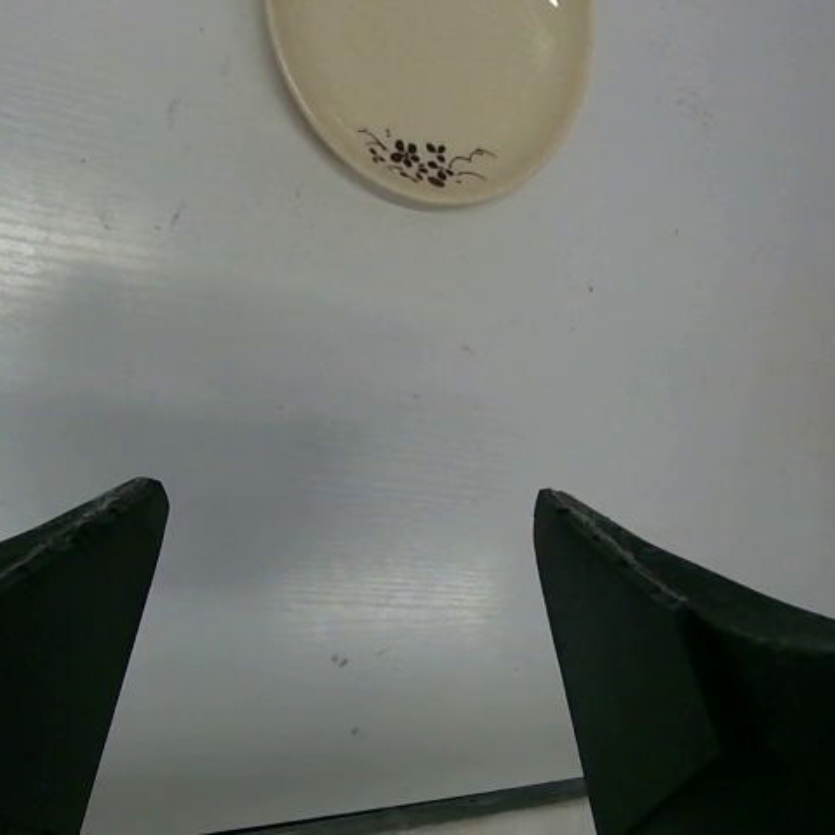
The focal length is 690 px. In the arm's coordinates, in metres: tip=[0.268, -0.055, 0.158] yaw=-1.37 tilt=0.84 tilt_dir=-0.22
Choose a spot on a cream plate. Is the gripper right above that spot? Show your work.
Cream plate: at (447, 100)
Spot straight below the gripper: (213, 421)
Error right in the image ≈ 0.100 m
Error up in the image ≈ 0.136 m
Image right, in the arm's axes = (cos(yaw), sin(yaw)) = (cos(-1.37), sin(-1.37)) = (0.199, -0.980)
Image up, in the arm's axes = (-sin(yaw), cos(yaw)) = (0.980, 0.199)
Move = error right × image right + error up × image up = 0.100 × (0.199, -0.980) + 0.136 × (0.980, 0.199) = (0.153, -0.071) m
Goal = tip + move = (0.268, -0.055) + (0.153, -0.071) = (0.421, -0.126) m
Distance to move = √(0.153² + (-0.071)²) = 0.169 m
Lined up (within 0.02 m)? 0.169 ≥ 0.02, so no
